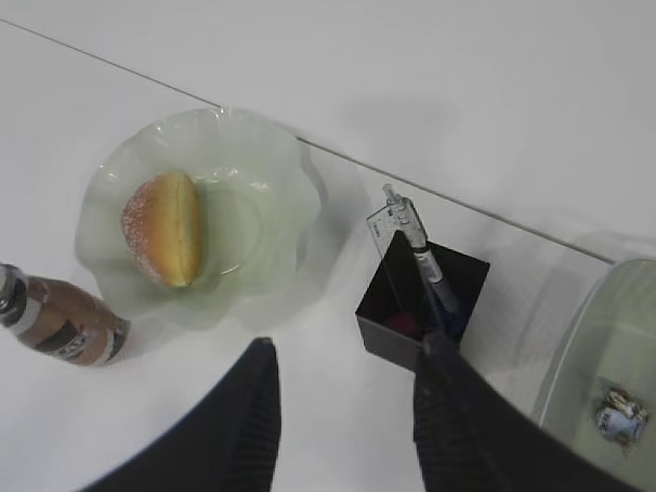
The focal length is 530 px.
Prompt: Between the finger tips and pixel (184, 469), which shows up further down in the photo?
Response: pixel (184, 469)

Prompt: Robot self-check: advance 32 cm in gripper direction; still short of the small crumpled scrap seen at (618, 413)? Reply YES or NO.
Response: NO

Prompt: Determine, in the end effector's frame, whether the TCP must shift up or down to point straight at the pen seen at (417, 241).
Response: down

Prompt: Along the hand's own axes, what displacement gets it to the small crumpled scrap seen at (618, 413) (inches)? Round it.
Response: right by 8 in; down by 8 in; forward by 8 in

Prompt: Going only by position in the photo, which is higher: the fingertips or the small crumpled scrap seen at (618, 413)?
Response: the fingertips

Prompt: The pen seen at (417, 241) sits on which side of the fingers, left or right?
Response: right

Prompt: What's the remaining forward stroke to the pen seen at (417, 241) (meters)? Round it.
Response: 0.23 m

